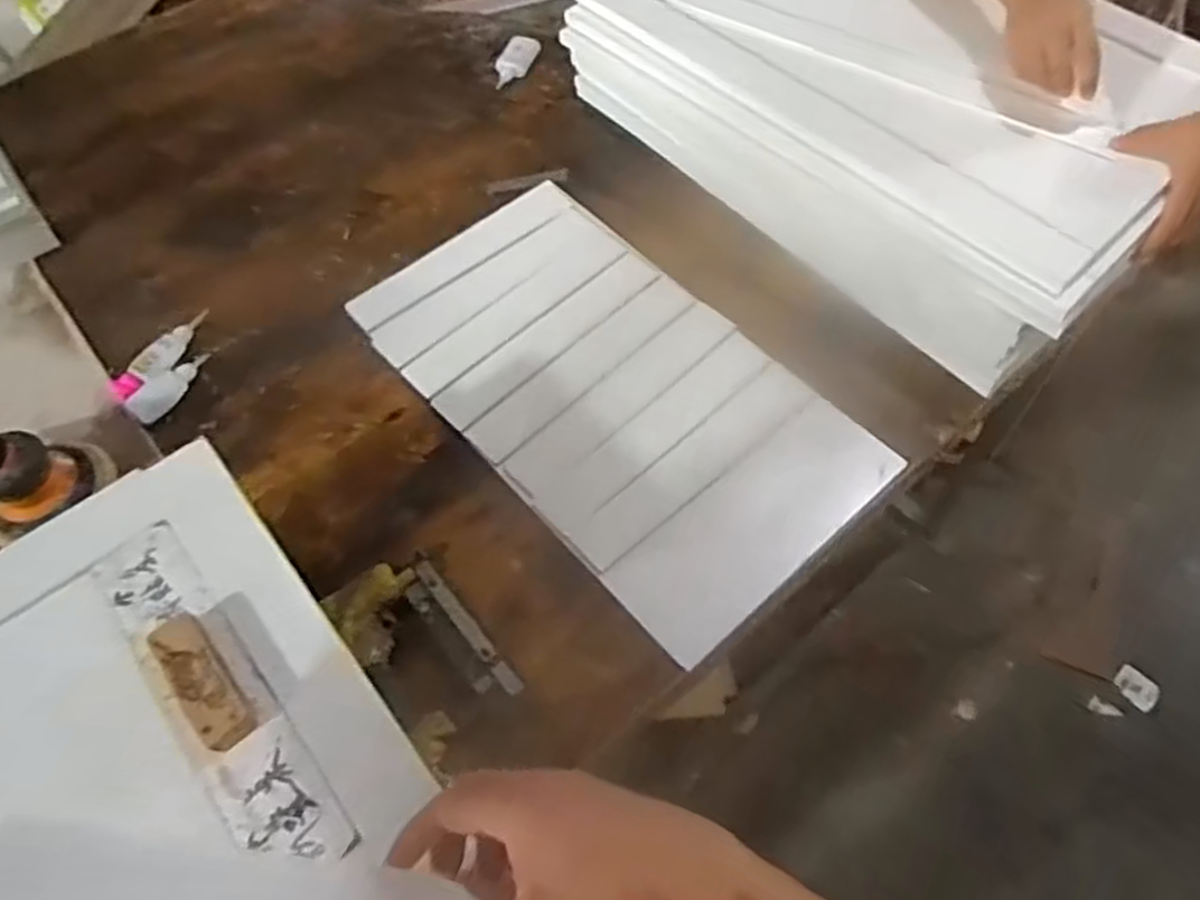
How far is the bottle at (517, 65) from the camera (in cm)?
118.4
